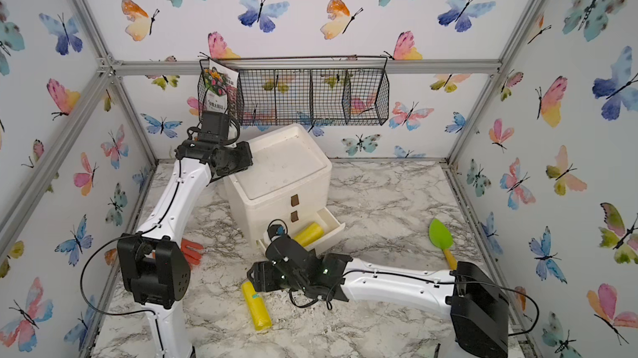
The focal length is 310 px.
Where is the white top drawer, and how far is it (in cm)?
(294, 198), 85.5 cm
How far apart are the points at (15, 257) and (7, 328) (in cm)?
14.1
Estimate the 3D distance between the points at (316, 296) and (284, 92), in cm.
66.2
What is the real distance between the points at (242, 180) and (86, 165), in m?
0.458
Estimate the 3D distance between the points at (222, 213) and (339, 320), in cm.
50.8
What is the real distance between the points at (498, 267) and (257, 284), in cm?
79.8
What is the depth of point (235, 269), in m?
0.948
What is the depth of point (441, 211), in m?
1.086
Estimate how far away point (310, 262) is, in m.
0.616
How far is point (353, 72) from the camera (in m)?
0.946
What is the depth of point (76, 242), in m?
0.855
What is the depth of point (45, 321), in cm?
73.2
